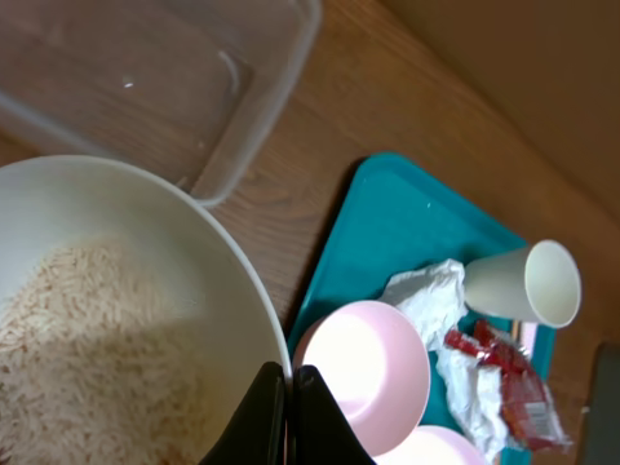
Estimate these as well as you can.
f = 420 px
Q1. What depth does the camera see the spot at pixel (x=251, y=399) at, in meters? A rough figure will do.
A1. The camera is 0.07 m from the spot at pixel (x=251, y=399).

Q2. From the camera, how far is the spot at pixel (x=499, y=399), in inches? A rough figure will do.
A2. That's 16 in.

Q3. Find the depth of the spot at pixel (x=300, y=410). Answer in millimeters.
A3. Maybe 71 mm.

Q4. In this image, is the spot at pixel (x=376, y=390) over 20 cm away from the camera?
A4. yes

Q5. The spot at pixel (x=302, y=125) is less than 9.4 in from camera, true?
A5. no

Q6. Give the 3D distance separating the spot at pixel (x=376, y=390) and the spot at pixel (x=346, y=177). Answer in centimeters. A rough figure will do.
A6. Roughly 20 cm in a straight line.

